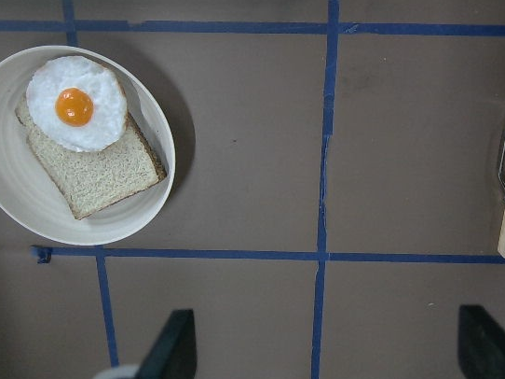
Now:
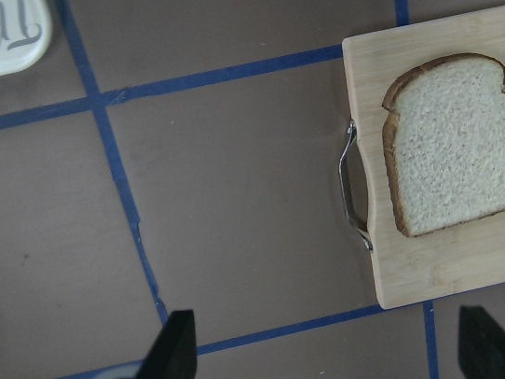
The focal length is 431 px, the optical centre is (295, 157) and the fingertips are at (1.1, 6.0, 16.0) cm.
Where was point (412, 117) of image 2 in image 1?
out of view
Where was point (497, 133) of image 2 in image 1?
out of view
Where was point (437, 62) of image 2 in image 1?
out of view
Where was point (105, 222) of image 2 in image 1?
[305, 128]
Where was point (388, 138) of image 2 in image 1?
out of view
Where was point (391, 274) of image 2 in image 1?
out of view
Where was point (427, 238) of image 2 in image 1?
out of view
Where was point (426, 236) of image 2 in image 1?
out of view
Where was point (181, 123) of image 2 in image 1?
[390, 61]
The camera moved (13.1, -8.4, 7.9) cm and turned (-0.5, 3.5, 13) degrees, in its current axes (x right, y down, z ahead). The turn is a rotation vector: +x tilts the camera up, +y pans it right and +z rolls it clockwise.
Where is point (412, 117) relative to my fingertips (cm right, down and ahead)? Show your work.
Match in image 1: out of view, so can't triangulate
Depth: about 32.7 cm
Right of the camera = (x - centre x) * depth / focal length = (412 - 295) * 32.7 / 431 = 8.9 cm
Down from the camera = (y - centre y) * depth / focal length = (117 - 157) * 32.7 / 431 = -3.0 cm
Offset = (right, down, depth) - fingertips = (8.9, -3.0, 32.7) - (1.1, 6.0, 16.0) = (7.8, -9.0, 16.7) cm
Would closing now pinch that exact spot? no
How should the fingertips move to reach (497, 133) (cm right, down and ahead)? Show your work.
Match in image 1: out of view, so can't triangulate
Depth: about 33.8 cm
Right of the camera = (x - centre x) * depth / focal length = (497 - 295) * 33.8 / 431 = 15.8 cm
Down from the camera = (y - centre y) * depth / focal length = (133 - 157) * 33.8 / 431 = -1.9 cm
Offset = (right, down, depth) - fingertips = (15.8, -1.9, 33.8) - (1.1, 6.0, 16.0) = (14.7, -7.9, 17.8) cm
Would closing now pinch that exact spot? no
